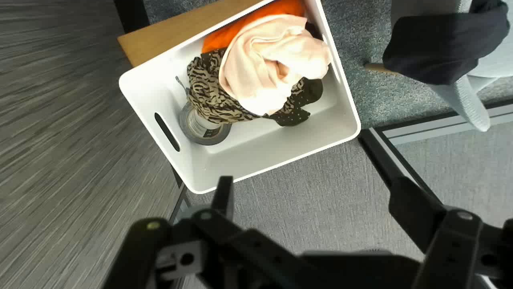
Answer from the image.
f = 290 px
Prompt: Would the peach cloth near column 275, row 54 make it through a 8 cm-wide passage?
Response: no

Prompt: Let me know the depth of the orange cloth near column 218, row 39. Use centimetres. Tell me briefly.
Response: It's 59.6 cm away.

Prompt: What's the depth of the white bin near column 262, row 145 in this frame, in centimetres? Tell me briefly.
Response: The camera is 71.0 cm from the white bin near column 262, row 145.

Prompt: Which is the more distant of the tiger-print cloth near column 218, row 107 and the peach cloth near column 275, row 54? Tell me briefly.
Response: The farther one is the tiger-print cloth.

